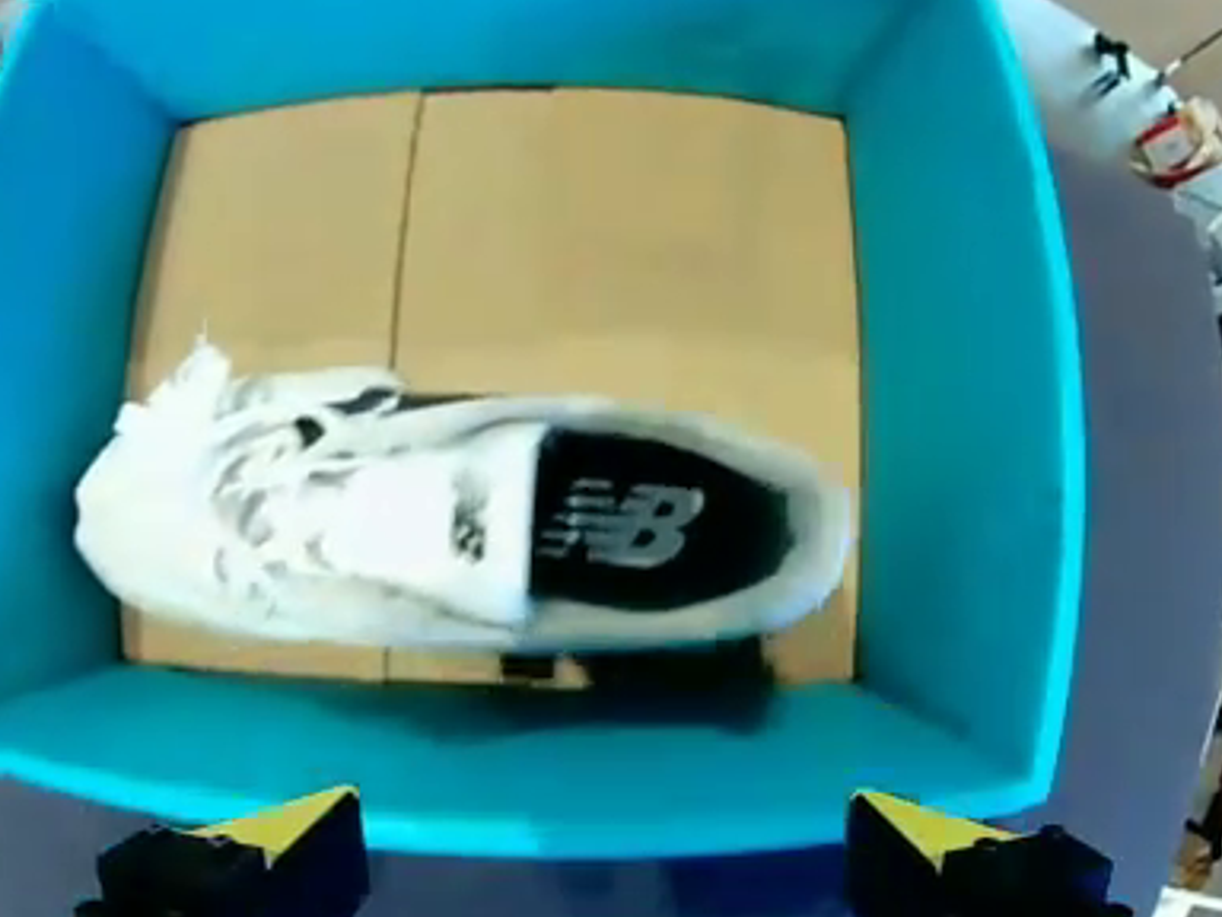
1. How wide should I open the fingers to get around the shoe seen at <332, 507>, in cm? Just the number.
6.6
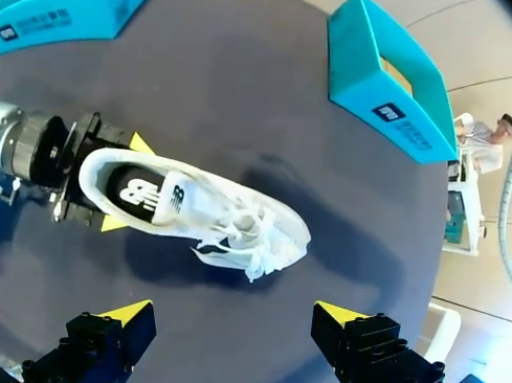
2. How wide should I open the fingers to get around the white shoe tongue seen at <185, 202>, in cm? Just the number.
5.9
